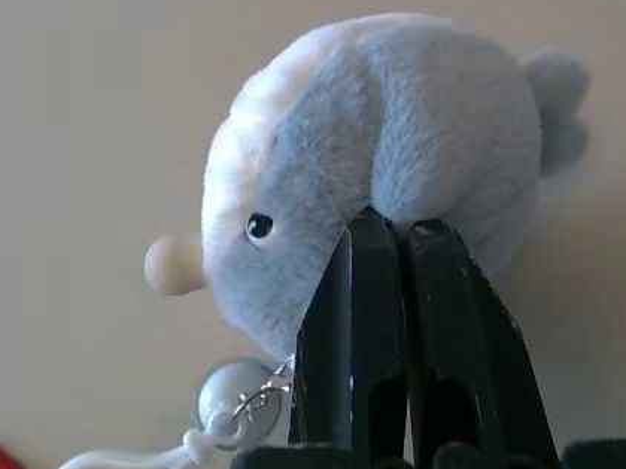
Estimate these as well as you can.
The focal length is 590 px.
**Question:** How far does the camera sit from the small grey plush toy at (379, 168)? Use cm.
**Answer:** 11.4 cm

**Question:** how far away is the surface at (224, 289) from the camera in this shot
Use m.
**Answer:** 0.125 m

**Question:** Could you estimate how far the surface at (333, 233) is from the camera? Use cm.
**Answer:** 11.7 cm

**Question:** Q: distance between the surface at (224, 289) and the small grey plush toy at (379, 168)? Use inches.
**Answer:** 1.6 in

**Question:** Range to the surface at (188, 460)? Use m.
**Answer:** 0.155 m

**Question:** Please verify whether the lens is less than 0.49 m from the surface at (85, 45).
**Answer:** Yes

